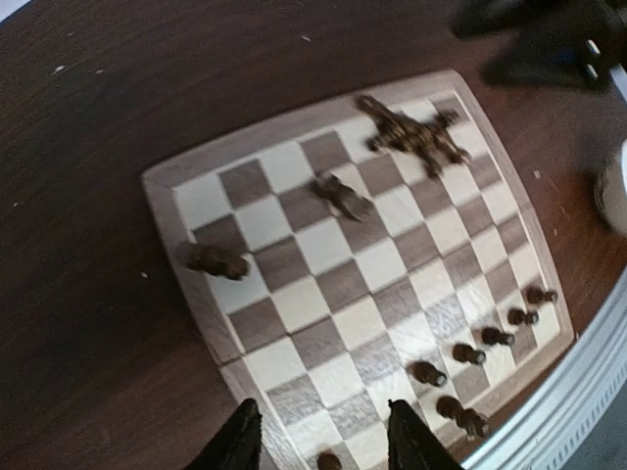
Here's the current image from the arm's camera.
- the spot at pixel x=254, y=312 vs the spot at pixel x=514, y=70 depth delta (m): 0.072
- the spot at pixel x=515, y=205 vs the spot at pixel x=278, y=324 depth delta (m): 0.046
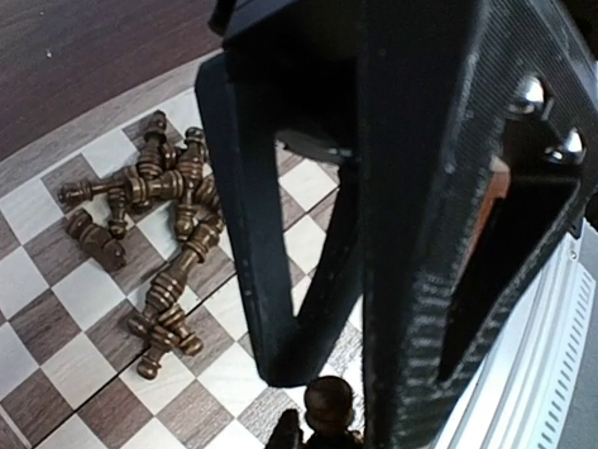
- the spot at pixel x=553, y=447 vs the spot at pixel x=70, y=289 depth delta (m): 0.092
